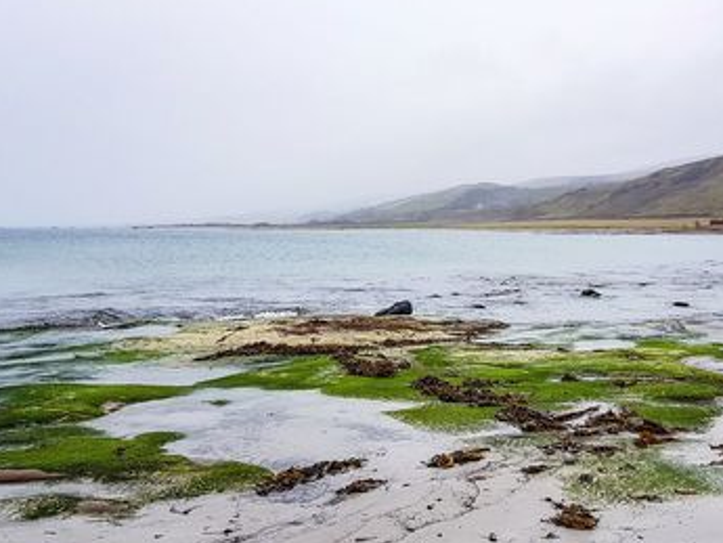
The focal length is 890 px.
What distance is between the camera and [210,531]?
39.6 ft

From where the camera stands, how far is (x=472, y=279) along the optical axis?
68.3m

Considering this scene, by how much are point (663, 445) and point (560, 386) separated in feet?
18.0

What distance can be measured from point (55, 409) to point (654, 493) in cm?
1363

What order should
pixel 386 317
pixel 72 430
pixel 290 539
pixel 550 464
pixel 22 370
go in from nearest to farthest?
pixel 290 539 → pixel 550 464 → pixel 72 430 → pixel 22 370 → pixel 386 317

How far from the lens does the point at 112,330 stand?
38.9 meters

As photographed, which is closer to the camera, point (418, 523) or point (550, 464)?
point (418, 523)

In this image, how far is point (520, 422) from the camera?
17191mm

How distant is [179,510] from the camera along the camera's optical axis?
13.1 metres

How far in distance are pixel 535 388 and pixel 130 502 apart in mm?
10246

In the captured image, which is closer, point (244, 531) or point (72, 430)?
point (244, 531)

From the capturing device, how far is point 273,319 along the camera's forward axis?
39647 millimetres

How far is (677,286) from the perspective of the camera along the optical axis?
5641 centimetres

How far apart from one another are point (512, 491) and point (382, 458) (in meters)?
3.12

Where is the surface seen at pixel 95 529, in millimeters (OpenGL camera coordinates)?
(-3578, -3495, -12414)

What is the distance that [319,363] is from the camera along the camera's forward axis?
26189mm

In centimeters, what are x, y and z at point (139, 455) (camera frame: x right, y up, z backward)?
(-388, -325, -1605)

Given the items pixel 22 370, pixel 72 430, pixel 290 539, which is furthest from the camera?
pixel 22 370

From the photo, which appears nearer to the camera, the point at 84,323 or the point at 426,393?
the point at 426,393

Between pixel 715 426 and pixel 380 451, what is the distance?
6423 millimetres

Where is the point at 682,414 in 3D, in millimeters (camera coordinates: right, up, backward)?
(6439, -2870, -17274)

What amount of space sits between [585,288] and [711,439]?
137 feet

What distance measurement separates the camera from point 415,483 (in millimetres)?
13748
